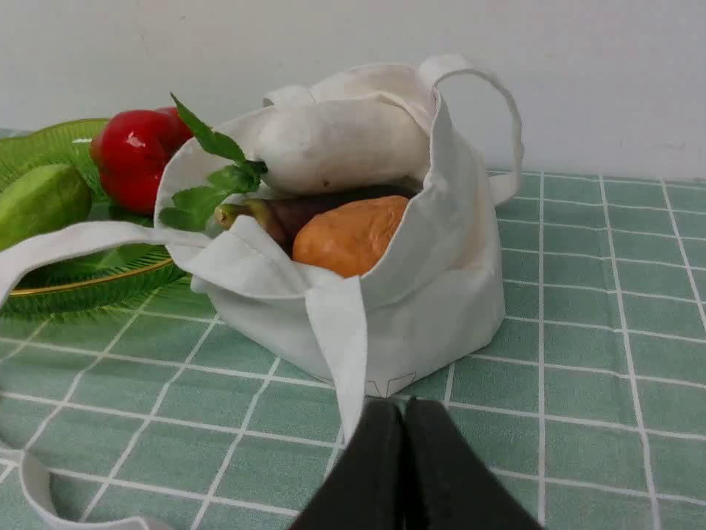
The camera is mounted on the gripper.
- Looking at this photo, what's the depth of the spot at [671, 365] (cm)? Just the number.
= 36.6
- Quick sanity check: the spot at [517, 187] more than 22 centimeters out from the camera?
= yes
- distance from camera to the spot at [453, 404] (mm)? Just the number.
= 344
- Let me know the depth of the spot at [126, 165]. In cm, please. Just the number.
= 46.6
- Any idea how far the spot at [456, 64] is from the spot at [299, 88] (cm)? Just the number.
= 12.7
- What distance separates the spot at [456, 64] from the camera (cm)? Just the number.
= 37.9
